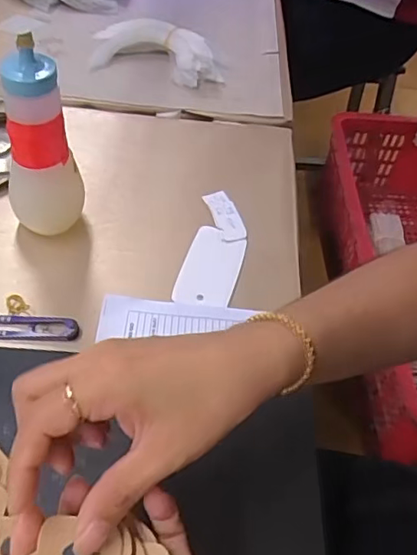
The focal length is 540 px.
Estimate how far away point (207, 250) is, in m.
0.540
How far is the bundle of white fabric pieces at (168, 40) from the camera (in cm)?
74.8
